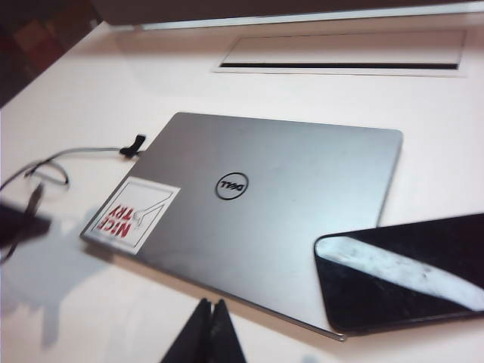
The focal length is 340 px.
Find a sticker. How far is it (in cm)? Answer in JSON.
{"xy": [130, 215], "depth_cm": 41.1}
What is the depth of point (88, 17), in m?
2.640
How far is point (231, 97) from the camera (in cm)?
54.9
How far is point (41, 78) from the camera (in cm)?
83.8
